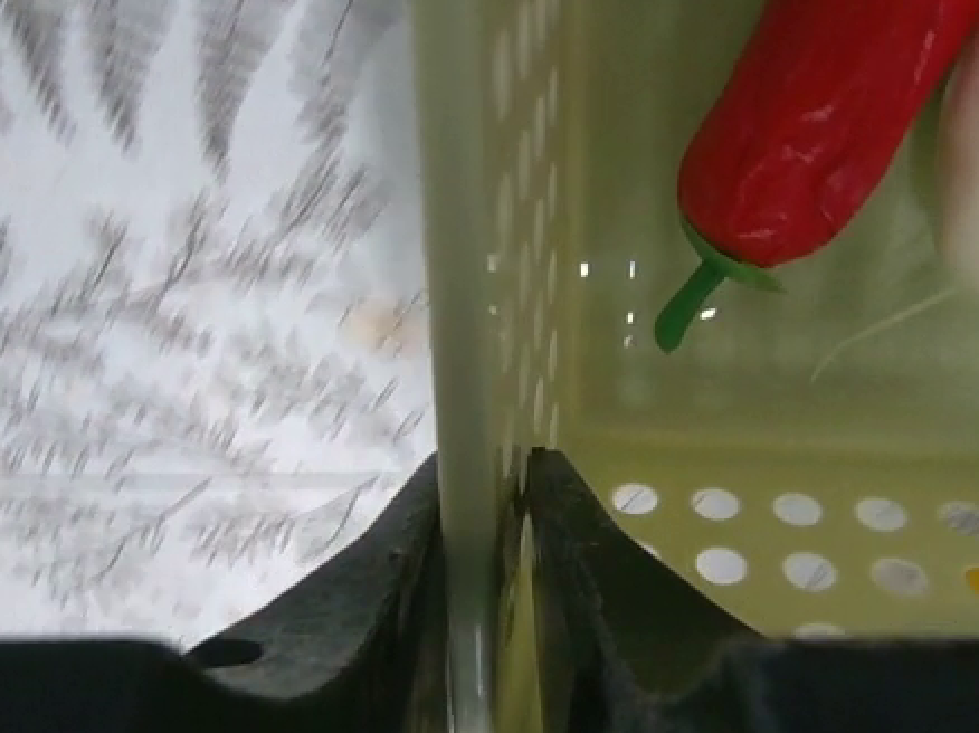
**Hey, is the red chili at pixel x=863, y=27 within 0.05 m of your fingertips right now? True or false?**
False

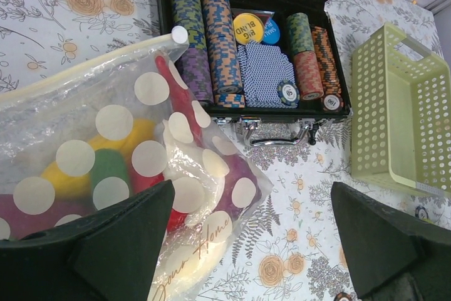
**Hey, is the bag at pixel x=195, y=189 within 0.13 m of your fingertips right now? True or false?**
True

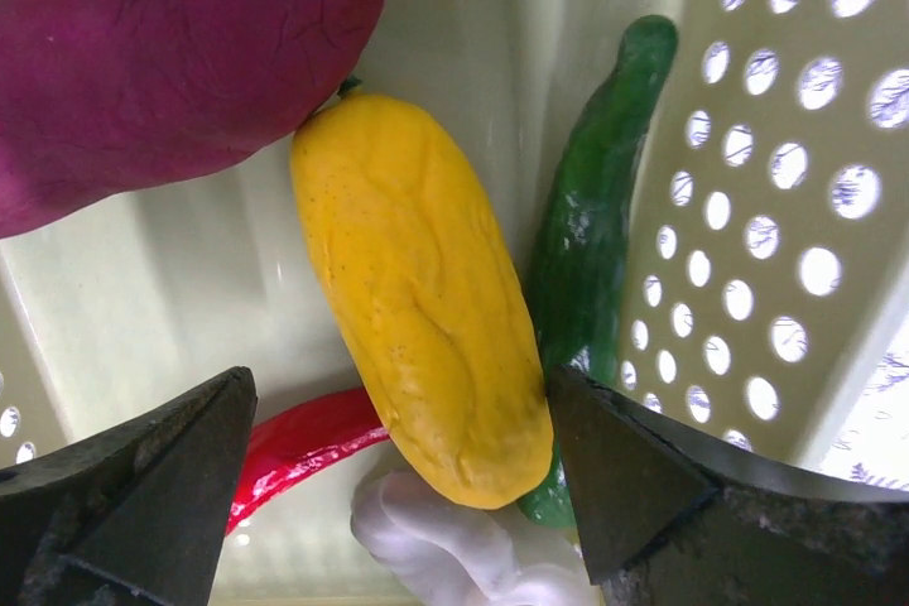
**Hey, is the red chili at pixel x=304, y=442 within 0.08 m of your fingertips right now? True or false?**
True

